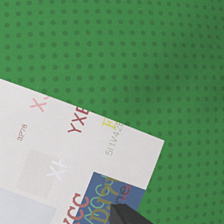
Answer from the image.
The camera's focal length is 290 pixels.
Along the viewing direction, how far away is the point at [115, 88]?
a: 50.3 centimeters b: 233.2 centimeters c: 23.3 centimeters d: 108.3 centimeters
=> c: 23.3 centimeters
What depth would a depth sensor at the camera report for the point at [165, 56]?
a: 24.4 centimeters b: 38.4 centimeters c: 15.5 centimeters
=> a: 24.4 centimeters
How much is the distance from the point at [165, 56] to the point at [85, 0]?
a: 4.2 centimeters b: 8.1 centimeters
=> b: 8.1 centimeters
